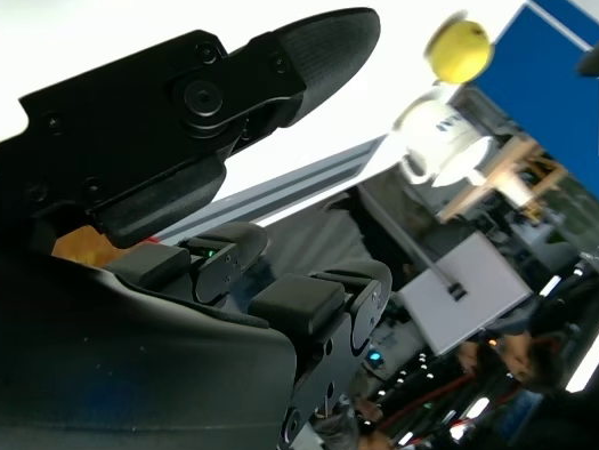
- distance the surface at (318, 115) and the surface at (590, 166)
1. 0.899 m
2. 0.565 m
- 1
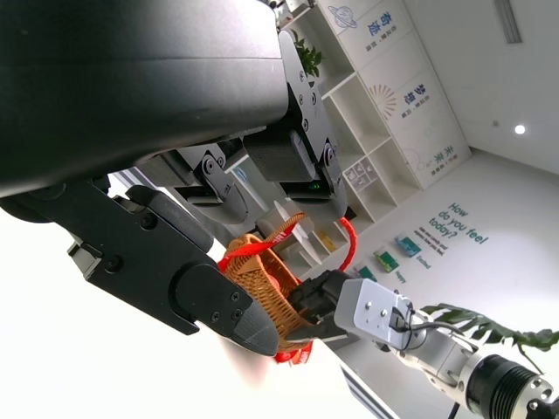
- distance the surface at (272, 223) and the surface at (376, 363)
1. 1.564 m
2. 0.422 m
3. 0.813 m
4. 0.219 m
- 1
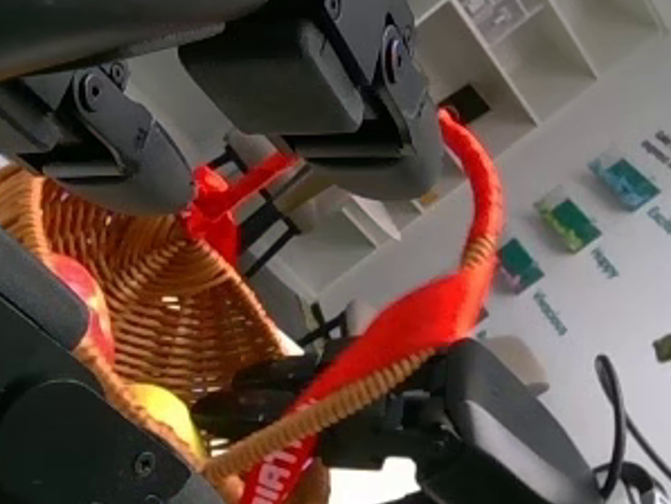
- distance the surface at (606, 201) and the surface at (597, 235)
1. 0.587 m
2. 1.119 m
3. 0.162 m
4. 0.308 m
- 3
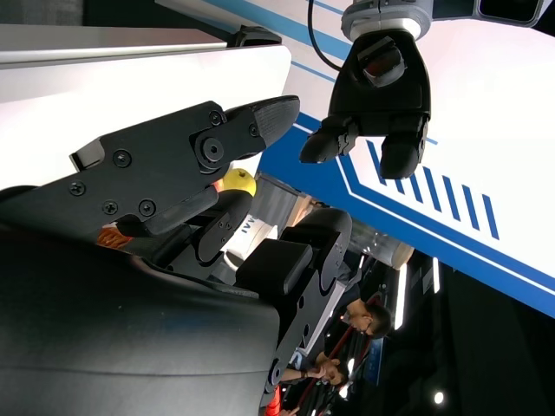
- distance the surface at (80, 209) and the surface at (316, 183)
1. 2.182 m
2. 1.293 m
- 2
